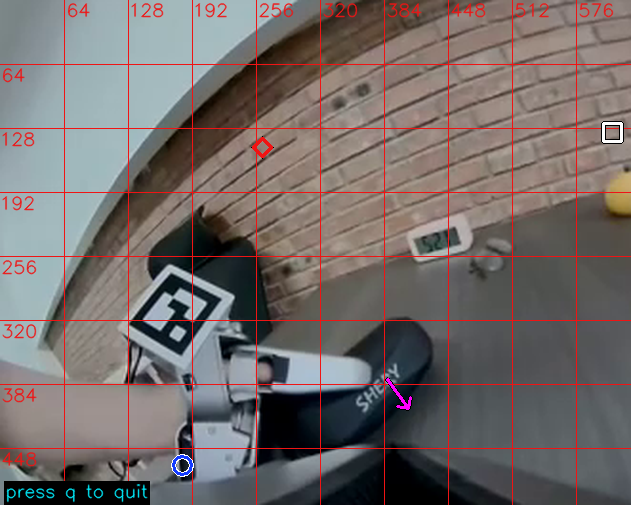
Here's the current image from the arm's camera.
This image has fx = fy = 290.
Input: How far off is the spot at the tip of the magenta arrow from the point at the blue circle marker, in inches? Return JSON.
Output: {"value_in": 7.7}
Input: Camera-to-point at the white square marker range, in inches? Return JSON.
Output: {"value_in": 17.0}
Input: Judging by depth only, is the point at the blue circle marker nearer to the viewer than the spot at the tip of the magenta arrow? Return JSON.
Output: {"value": true}
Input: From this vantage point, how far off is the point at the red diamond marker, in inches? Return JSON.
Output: {"value_in": 34.6}
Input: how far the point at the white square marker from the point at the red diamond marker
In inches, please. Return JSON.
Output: {"value_in": 37.0}
